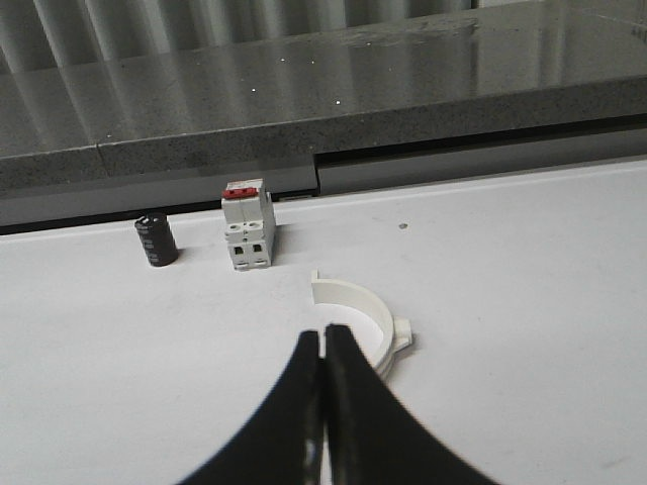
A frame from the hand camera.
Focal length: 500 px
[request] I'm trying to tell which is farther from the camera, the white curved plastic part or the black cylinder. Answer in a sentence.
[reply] The more distant is the black cylinder.
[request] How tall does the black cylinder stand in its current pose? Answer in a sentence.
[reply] It stands 4.7 cm high.
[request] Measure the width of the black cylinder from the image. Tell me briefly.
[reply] Looks like 2.8 cm.
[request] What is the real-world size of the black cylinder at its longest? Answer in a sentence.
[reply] I'd guess 5.2 cm.
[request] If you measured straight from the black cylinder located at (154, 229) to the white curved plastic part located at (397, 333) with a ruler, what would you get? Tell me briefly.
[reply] Around 26.1 cm, point to point.
